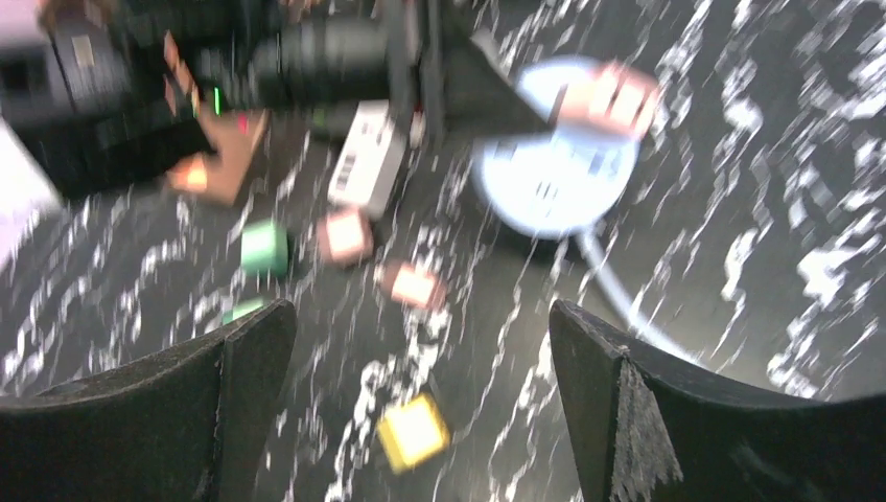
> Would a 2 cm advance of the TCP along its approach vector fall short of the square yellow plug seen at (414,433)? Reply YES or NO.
YES
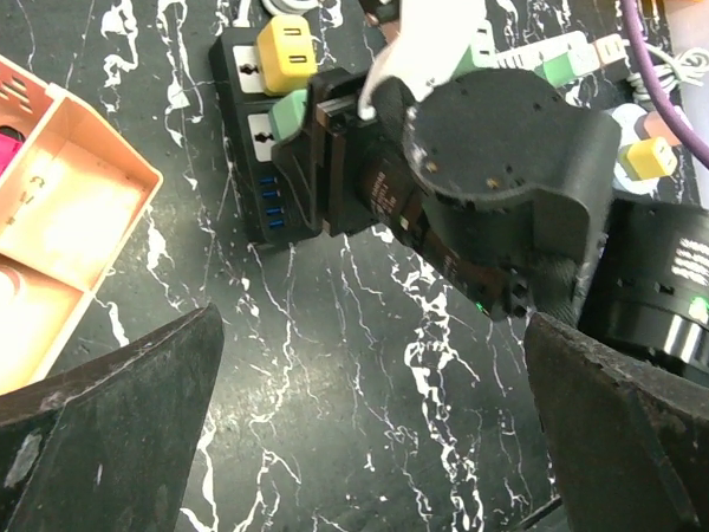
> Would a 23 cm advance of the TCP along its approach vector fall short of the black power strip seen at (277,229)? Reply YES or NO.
NO
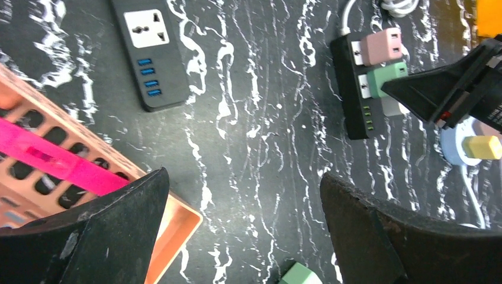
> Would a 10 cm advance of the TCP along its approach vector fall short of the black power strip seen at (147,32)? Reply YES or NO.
YES
